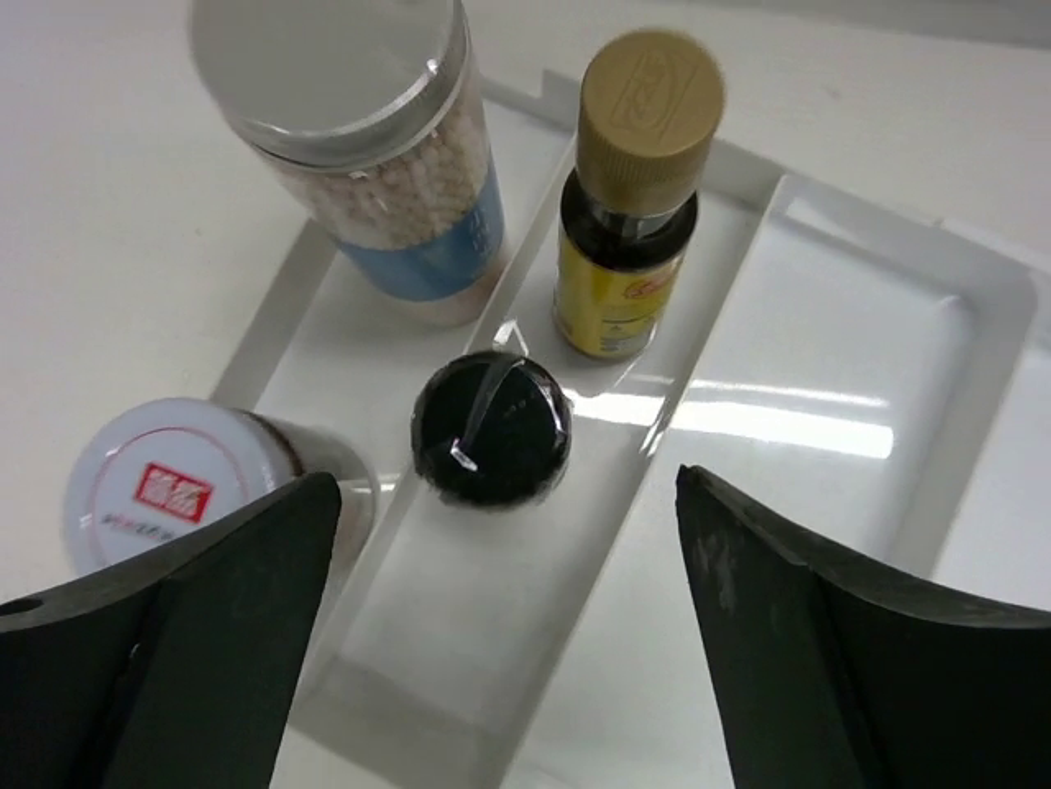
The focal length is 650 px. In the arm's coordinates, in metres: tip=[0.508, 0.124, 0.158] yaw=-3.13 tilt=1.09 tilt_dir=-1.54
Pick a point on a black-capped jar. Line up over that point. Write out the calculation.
Black-capped jar: pixel (491, 429)
Spot straight below the gripper: (509, 487)
Offset right in the image: about -0.005 m
Offset up in the image: about 0.014 m
Image right, in the arm's axes = (cos(yaw), sin(yaw)) = (cos(-3.13), sin(-3.13)) = (-1.000, -0.012)
Image up, in the arm's axes = (-sin(yaw), cos(yaw)) = (0.012, -1.000)
Move = offset right * image right + offset up * image up = -0.005 * (-1.000, -0.012) + 0.014 * (0.012, -1.000) = (0.005, -0.014) m
Goal = tip + move = (0.508, 0.124) + (0.005, -0.014) = (0.513, 0.110) m
Length of the move = sqrt(0.005^2 + (-0.014)^2) = 0.015 m
Lined up already (within 0.02 m)? 0.015 < 0.02, so yes
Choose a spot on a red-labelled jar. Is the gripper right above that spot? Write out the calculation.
Red-labelled jar: pixel (165, 485)
Spot straight below the gripper: (509, 487)
Offset right in the image: about -0.095 m
Offset up in the image: about 0.002 m
Image right, in the arm's axes = (cos(yaw), sin(yaw)) = (cos(-3.13), sin(-3.13)) = (-1.000, -0.012)
Image up, in the arm's axes = (-sin(yaw), cos(yaw)) = (0.012, -1.000)
Move = offset right * image right + offset up * image up = -0.095 * (-1.000, -0.012) + 0.002 * (0.012, -1.000) = (0.095, -0.001) m
Goal = tip + move = (0.508, 0.124) + (0.095, -0.001) = (0.603, 0.123) m
Length of the move = sqrt(0.095^2 + (-0.001)^2) = 0.095 m
Lined up (within 0.02 m)? 0.095 >= 0.02, so no
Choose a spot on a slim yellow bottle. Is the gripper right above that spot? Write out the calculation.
Slim yellow bottle: pixel (633, 214)
Spot straight below the gripper: (509, 487)
Offset right in the image: about 0.030 m
Offset up in the image: about 0.058 m
Image right, in the arm's axes = (cos(yaw), sin(yaw)) = (cos(-3.13), sin(-3.13)) = (-1.000, -0.012)
Image up, in the arm's axes = (-sin(yaw), cos(yaw)) = (0.012, -1.000)
Move = offset right * image right + offset up * image up = 0.030 * (-1.000, -0.012) + 0.058 * (0.012, -1.000) = (-0.029, -0.058) m
Goal = tip + move = (0.508, 0.124) + (-0.029, -0.058) = (0.479, 0.066) m
Length of the move = sqrt((-0.029)^2 + (-0.058)^2) = 0.065 m
Lined up (within 0.02 m)? 0.065 >= 0.02, so no
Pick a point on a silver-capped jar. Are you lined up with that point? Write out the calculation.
Silver-capped jar: pixel (376, 148)
Spot straight below the gripper: (509, 487)
Offset right in the image: about -0.025 m
Offset up in the image: about 0.067 m
Image right, in the arm's axes = (cos(yaw), sin(yaw)) = (cos(-3.13), sin(-3.13)) = (-1.000, -0.012)
Image up, in the arm's axes = (-sin(yaw), cos(yaw)) = (0.012, -1.000)
Move = offset right * image right + offset up * image up = -0.025 * (-1.000, -0.012) + 0.067 * (0.012, -1.000) = (0.026, -0.067) m
Goal = tip + move = (0.508, 0.124) + (0.026, -0.067) = (0.534, 0.057) m
Length of the move = sqrt(0.026^2 + (-0.067)^2) = 0.072 m
Lined up (within 0.02 m)? 0.072 >= 0.02, so no
